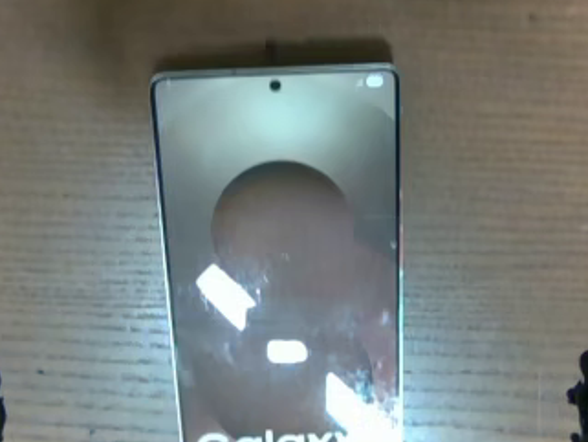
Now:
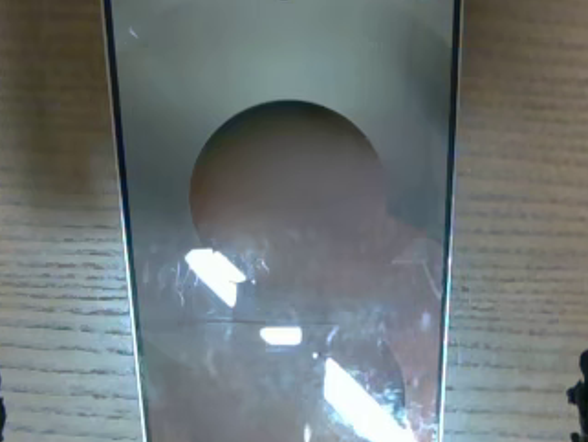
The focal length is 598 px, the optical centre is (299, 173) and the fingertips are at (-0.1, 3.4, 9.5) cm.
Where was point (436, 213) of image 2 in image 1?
[390, 241]
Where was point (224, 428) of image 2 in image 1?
[238, 402]
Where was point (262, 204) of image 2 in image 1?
[265, 236]
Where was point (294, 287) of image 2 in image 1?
[288, 296]
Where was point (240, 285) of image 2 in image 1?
[250, 294]
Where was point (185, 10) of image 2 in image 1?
[207, 99]
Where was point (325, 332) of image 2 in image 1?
[310, 329]
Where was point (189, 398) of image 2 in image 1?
[212, 379]
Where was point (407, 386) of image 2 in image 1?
[373, 367]
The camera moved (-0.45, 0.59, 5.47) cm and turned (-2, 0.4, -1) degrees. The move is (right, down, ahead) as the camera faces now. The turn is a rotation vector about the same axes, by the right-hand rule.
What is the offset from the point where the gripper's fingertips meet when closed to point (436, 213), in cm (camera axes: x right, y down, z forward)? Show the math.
In image 1: (390, 241)
Lens distortion: small
With the camera's turn undone = (390, 241) rotated by (2, -0.4, 1) degrees = (384, 221)
Shift in x = 384 - 436 = -52 px
Pixels from centre = 384 - 299 = 85 px
Depth = (focal length * move right - pixels from centre * move ahead) / shift = (598 * (-0.45) - 85 * 5.47) / (-52) = (-269.1 - 464.95) / (-52) = -734.05 / (-52) = 14.1 cm
Right of the camera = (x - centre x) * depth / focal length = (436 - 299) * 14.1 / 598 = 3.2 cm
Down from the camera = (y - centre y) * depth / focal length = (213 - 173) * 14.1 / 598 = 0.9 cm
From the fingertips = (right, down, depth) - fingertips = (3.2, 0.9, 14.1) - (-0.1, 3.4, 9.5) = (3.3, -2.5, 4.6) cm
Between the fingers? no
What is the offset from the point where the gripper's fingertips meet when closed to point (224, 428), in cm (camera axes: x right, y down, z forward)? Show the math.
In image 1: (238, 402)
Lens distortion: small
With the camera's turn undone = (238, 402) rotated by (2, -0.4, 1) degrees = (231, 377)
Shift in y = 377 - 428 = -51 px
Pixels from centre = 377 - 173 = 204 px
Depth = (focal length * move down - pixels from centre * move ahead) / shift = (598 * 0.59 - 204 * 5.47) / (-51) = (352.82 - 1115.88) / (-51) = -763.06 / (-51) = 15.0 cm
Right of the camera = (x - centre x) * depth / focal length = (224 - 299) * 15.0 / 598 = -1.9 cm
Down from the camera = (y - centre y) * depth / focal length = (428 - 173) * 15.0 / 598 = 6.4 cm
From the fingertips = (right, down, depth) - fingertips = (-1.9, 6.4, 15.0) - (-0.1, 3.4, 9.5) = (-1.8, 3.0, 5.5) cm
Between the fingers? no
